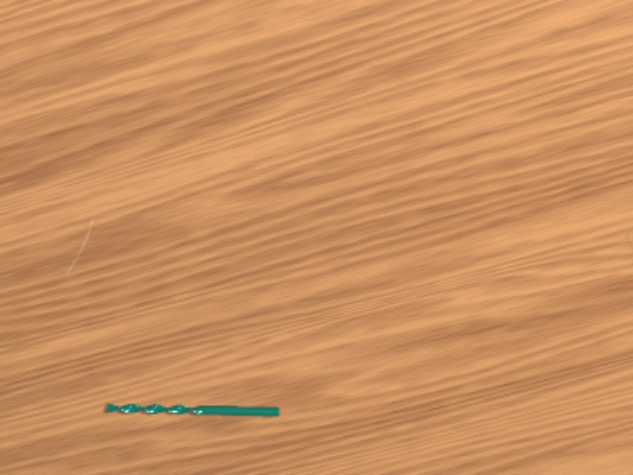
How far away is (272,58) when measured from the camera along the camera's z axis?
221 mm

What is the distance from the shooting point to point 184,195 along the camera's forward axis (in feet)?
0.77

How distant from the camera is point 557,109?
0.773ft

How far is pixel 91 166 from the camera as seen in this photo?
0.23 m

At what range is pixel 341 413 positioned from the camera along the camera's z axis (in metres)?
0.27

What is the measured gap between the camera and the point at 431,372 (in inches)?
10.50

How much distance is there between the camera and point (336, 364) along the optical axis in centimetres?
26.2
